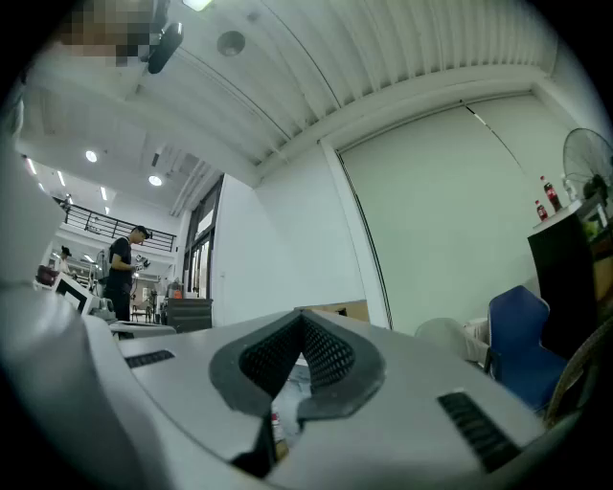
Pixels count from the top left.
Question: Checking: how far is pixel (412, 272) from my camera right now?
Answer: 0.93 meters

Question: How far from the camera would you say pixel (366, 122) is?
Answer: 1.22 meters

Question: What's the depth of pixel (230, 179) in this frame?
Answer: 2.72 meters

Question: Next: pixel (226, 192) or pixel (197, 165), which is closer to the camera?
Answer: pixel (226, 192)

